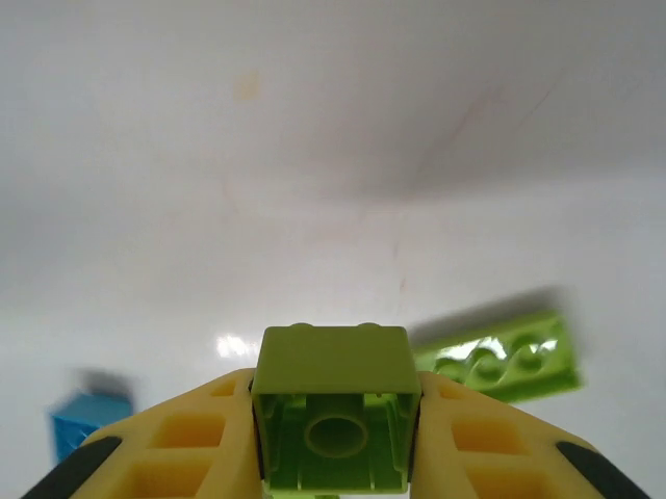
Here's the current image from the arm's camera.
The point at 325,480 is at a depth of 7.9cm.
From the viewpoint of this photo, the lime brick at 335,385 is 7.2cm away.
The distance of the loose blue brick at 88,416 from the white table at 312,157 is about 16.8cm.
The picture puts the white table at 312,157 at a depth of 17.0cm.
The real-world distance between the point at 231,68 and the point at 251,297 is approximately 10.0cm.
